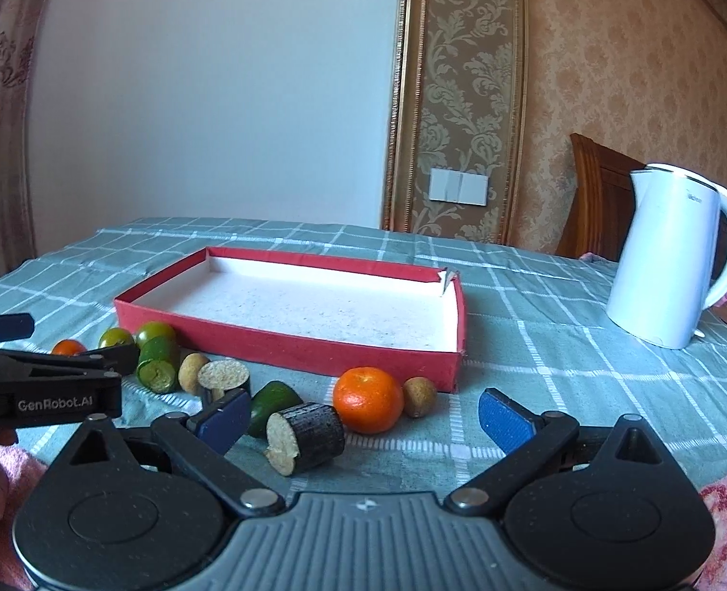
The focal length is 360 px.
The photo places the red tray seen at (292, 342) at a depth of 255 millimeters.
The photo places the spot at pixel (252, 126) at a depth of 880 millimeters.
The photo places the spot at pixel (434, 128) at a depth of 884 millimeters.
The photo places the spot at pixel (454, 299) at a depth of 366 millimeters.
The photo places the spot at pixel (645, 130) at a depth of 1008 millimeters.
